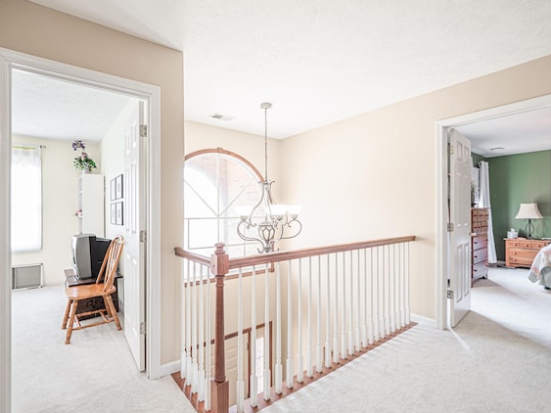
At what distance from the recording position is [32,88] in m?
3.08

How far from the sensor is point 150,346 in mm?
2124

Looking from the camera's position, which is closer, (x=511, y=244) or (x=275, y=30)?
(x=275, y=30)

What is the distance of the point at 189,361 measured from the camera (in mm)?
2057

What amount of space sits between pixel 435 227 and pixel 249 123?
270 cm

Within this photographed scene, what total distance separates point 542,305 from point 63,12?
551cm

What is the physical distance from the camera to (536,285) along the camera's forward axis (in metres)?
4.61

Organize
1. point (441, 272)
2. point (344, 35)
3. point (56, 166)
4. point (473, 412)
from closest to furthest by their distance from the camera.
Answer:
point (473, 412) < point (344, 35) < point (441, 272) < point (56, 166)

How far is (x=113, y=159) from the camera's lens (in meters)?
4.19

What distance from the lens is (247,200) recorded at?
15.7 feet

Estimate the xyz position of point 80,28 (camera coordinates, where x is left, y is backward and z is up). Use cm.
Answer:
(121, -192, 111)

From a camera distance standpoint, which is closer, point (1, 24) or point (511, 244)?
point (1, 24)

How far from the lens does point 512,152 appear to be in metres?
6.13

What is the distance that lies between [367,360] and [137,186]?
226cm

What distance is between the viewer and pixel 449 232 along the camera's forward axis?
296 centimetres

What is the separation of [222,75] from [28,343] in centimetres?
306

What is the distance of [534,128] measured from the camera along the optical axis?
4.41 m

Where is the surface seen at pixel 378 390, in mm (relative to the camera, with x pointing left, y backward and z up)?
(-688, -1928, -1225)

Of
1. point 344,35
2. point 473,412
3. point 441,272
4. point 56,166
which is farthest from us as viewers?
point 56,166

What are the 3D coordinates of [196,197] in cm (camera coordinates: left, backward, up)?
(113, -431, 13)

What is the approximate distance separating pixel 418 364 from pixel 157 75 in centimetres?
294

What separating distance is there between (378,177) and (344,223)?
30.5 inches

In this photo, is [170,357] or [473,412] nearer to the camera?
[473,412]
